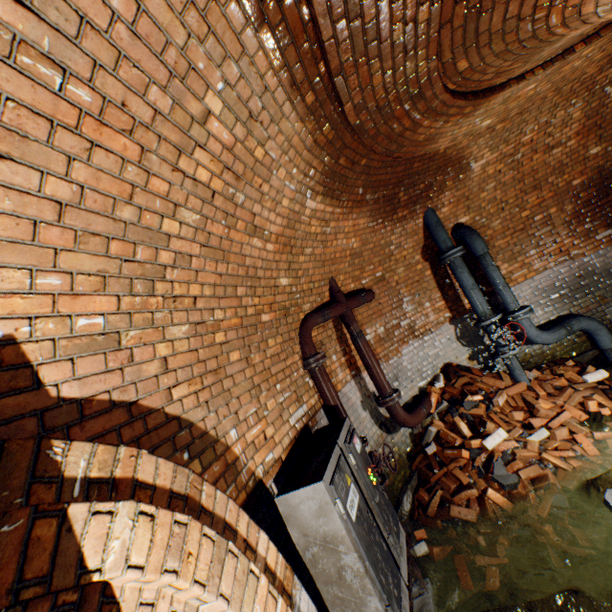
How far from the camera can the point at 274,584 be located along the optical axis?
5.36 ft

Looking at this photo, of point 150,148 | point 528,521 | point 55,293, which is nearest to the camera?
point 55,293

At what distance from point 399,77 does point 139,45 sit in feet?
6.71

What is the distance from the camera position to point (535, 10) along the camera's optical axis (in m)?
2.31

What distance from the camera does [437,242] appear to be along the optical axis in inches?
213

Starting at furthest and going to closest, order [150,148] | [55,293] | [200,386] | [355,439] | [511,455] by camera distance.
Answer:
[511,455] → [355,439] → [200,386] → [150,148] → [55,293]

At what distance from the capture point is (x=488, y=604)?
2764mm

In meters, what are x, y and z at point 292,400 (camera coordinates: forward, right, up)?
(3.33, -0.15, -1.02)

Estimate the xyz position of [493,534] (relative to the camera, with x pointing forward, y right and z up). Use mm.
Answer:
(3518, 2160, -2622)

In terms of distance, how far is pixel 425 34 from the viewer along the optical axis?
219cm

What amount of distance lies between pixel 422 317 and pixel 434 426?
6.49 ft

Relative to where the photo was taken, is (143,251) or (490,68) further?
(490,68)

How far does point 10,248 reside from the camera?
3.61ft

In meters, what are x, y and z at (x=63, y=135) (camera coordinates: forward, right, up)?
(1.17, -0.93, 0.66)

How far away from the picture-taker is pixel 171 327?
192cm

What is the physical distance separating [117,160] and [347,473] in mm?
2623

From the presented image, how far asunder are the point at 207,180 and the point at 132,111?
64 centimetres

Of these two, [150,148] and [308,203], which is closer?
[150,148]

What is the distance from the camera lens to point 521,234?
19.3 ft

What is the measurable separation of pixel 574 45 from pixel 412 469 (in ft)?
19.0

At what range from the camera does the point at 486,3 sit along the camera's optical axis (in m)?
2.20

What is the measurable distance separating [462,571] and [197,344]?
3.63 meters

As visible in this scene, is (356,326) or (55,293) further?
(356,326)
